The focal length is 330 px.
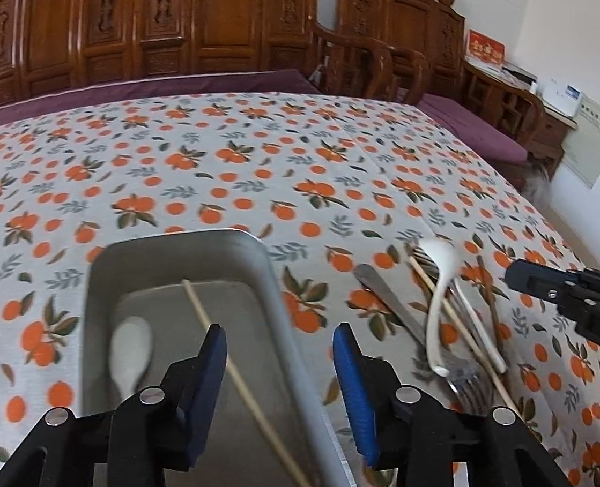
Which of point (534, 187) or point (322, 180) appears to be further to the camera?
point (534, 187)

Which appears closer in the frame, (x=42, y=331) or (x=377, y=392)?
(x=377, y=392)

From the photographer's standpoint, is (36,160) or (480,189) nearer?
(36,160)

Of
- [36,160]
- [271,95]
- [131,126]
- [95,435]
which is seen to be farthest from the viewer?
[271,95]

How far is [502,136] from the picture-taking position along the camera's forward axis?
1092mm

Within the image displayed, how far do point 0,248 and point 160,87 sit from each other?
869 mm

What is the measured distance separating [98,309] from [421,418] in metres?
0.201

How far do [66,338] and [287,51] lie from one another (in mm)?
1270

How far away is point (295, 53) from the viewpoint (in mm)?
1158

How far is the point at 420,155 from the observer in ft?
1.706

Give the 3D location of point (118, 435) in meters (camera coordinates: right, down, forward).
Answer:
(-0.041, 0.044, 0.058)

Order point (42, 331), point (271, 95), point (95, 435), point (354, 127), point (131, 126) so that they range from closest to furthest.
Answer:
1. point (95, 435)
2. point (42, 331)
3. point (131, 126)
4. point (354, 127)
5. point (271, 95)

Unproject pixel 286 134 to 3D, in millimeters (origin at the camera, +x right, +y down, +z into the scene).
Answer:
(-19, -168, 488)

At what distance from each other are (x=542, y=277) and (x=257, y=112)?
1.661 ft

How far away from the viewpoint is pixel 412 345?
24.7cm

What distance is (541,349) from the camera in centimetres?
25.8

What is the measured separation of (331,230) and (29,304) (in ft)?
0.972

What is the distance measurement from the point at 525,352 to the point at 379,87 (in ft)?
2.412

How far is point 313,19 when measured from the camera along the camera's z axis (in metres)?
1.105

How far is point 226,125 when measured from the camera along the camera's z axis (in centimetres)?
48.8

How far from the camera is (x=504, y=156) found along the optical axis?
100.5 cm

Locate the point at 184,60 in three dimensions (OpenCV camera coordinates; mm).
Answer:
(-420, -688, 1042)

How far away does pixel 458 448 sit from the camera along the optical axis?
0.059 meters
